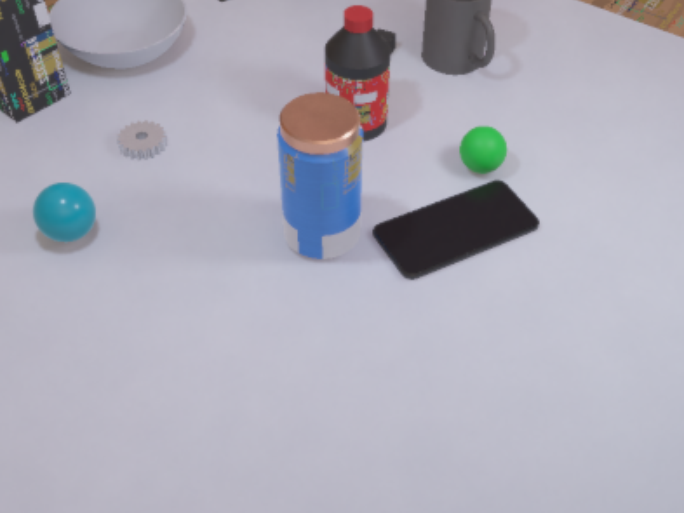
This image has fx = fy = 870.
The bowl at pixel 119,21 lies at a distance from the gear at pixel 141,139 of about 233 mm.
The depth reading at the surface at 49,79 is 973 mm.
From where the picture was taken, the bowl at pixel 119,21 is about 1089 mm away.
